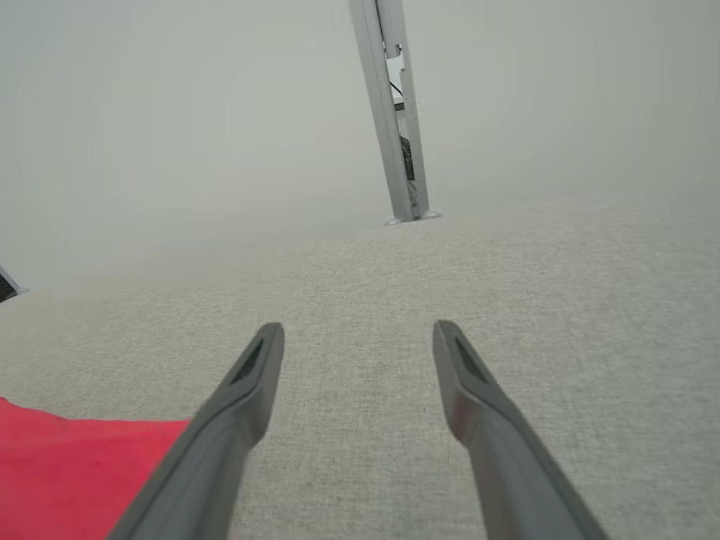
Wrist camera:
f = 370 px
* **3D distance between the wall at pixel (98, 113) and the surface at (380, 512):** 785 millimeters.
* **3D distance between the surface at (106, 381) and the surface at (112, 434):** 105 millimeters.
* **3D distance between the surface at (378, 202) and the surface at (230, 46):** 328 millimeters.
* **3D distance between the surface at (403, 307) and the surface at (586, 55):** 489 millimeters.
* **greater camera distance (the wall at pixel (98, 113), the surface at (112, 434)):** The wall at pixel (98, 113).
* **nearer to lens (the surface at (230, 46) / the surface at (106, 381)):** The surface at (106, 381).
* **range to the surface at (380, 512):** 145 millimeters.
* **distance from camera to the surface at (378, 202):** 669 millimeters.
